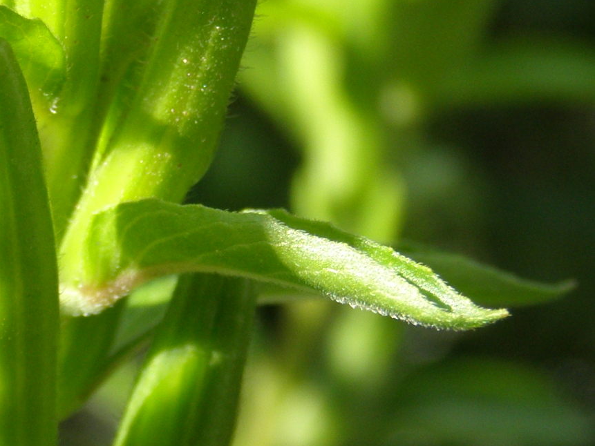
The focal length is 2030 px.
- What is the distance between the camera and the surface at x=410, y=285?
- 0.118 m.
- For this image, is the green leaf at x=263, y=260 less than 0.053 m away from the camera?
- No.
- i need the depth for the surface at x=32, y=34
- 0.125 m.
